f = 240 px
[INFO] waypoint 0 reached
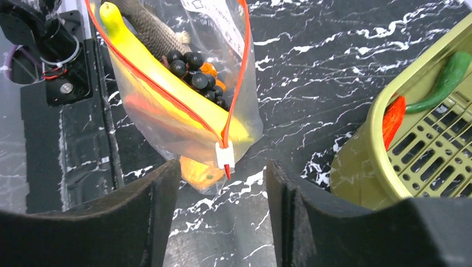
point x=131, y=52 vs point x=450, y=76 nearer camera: point x=131, y=52
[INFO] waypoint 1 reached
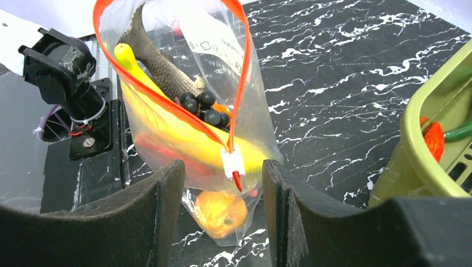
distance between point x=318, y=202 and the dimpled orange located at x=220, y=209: 7.8 inches
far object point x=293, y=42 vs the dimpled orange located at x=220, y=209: point x=293, y=42
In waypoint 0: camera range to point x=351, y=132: 14.7 inches
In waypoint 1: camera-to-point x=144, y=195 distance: 3.4 inches
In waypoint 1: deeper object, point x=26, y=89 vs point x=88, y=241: point x=26, y=89
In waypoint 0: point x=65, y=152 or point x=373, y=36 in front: point x=65, y=152
